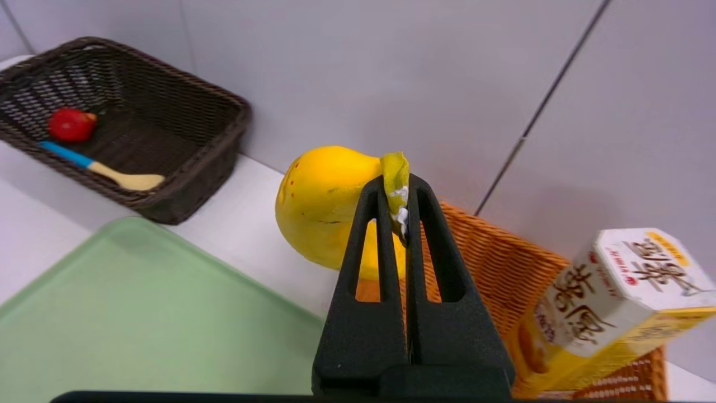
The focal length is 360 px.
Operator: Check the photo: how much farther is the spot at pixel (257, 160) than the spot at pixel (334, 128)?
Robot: Roughly 11.8 cm.
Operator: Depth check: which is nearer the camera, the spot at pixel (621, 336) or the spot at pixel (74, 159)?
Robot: The spot at pixel (621, 336) is in front.
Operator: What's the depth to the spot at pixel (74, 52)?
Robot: Looks like 50.0 cm.
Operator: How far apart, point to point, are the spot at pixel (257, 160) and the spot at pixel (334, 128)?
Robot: Approximately 17.4 cm.
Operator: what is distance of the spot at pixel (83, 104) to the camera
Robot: I'd say 52.9 cm.
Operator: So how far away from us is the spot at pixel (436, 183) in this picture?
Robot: Roughly 41.4 cm.
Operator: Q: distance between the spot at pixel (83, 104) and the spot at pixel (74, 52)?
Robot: They're about 7.1 cm apart.
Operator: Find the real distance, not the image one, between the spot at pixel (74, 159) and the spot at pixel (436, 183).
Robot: About 45.9 cm.
